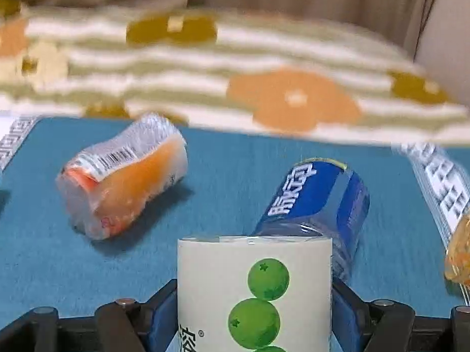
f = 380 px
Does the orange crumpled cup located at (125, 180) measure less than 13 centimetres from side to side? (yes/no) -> Yes
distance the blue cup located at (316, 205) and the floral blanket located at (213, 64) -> 70.8 centimetres
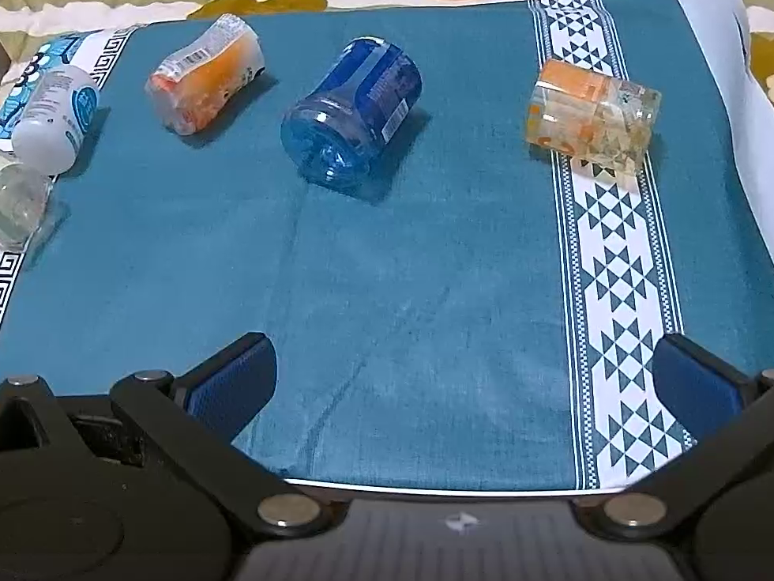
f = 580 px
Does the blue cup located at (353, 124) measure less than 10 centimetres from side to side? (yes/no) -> Yes
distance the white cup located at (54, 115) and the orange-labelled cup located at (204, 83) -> 13.0 centimetres
